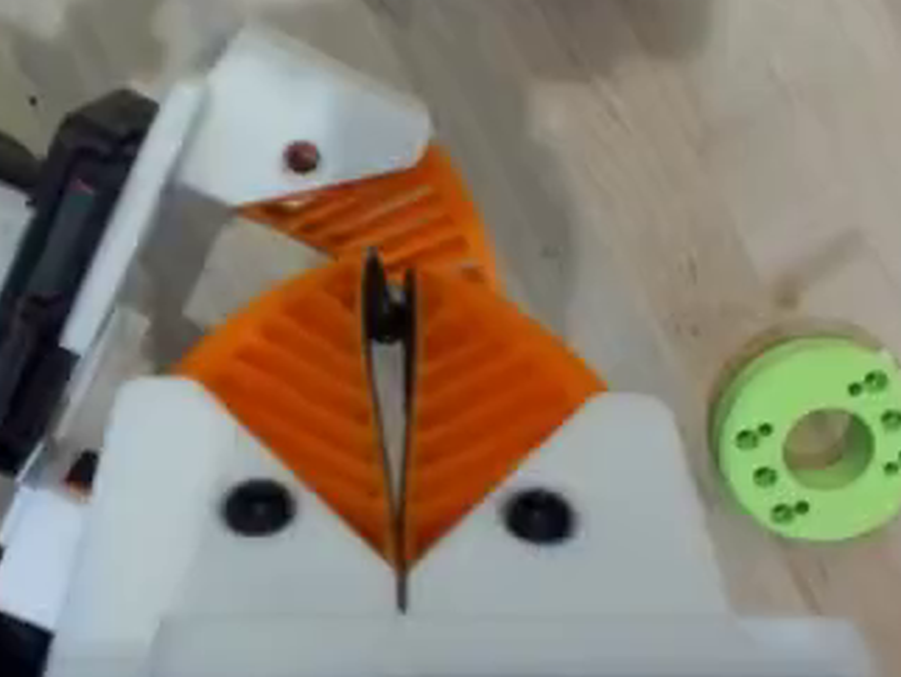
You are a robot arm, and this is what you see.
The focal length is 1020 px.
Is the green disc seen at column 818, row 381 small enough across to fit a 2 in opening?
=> no
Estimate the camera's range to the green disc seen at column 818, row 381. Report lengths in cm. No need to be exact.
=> 43
